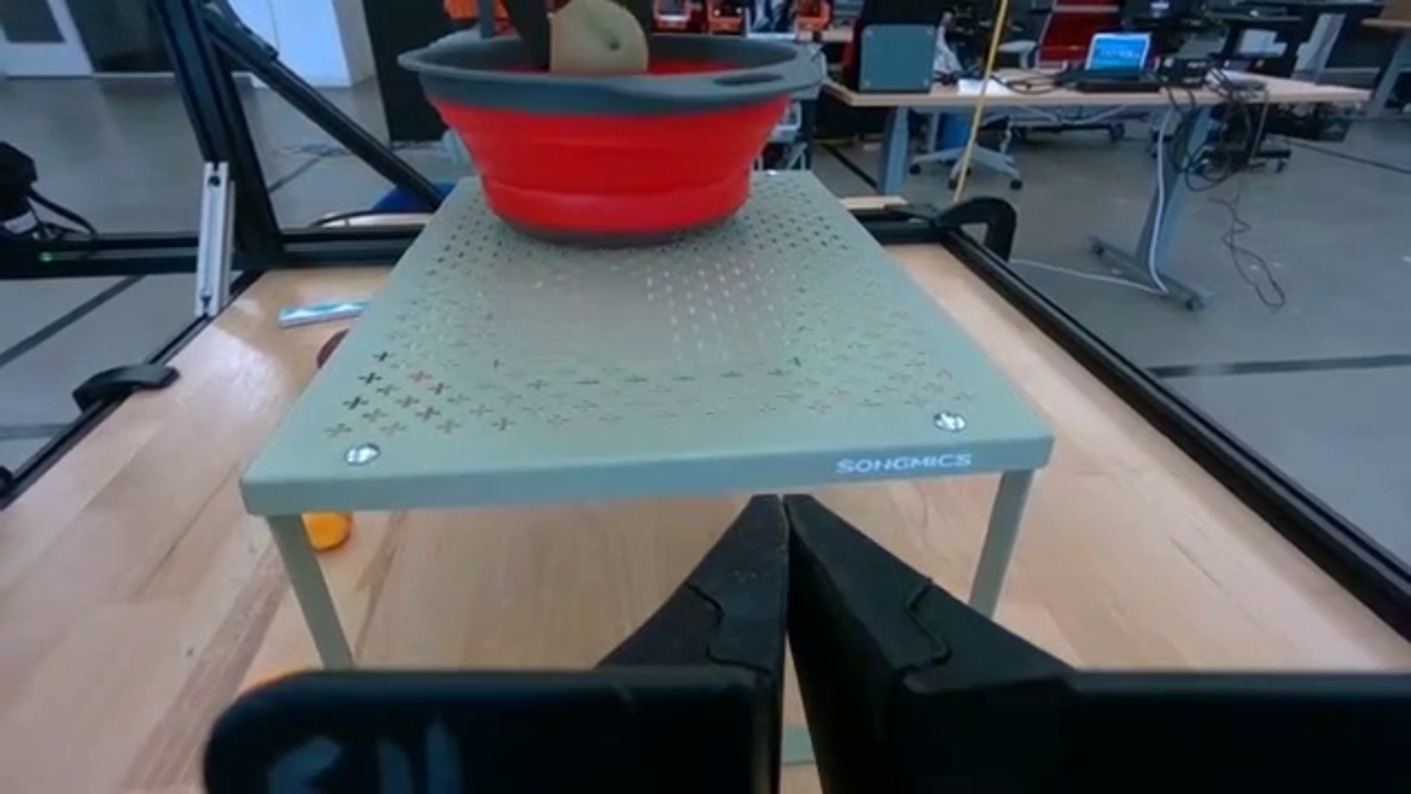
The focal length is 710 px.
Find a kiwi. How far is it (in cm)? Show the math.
Pixel: (596, 31)
Edges: (552, 37), (644, 37)
Size in the image = 644 - 552 = 92 px
Physical size: about 4.6 cm
Depth = focal length * physical size / size in the image = 710 * 4.6 / 92 = 35.5 cm
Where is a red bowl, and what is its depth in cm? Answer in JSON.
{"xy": [609, 155], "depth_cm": 29.6}
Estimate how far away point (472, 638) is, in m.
0.34
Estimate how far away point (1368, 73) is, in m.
4.38
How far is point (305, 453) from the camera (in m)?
0.20
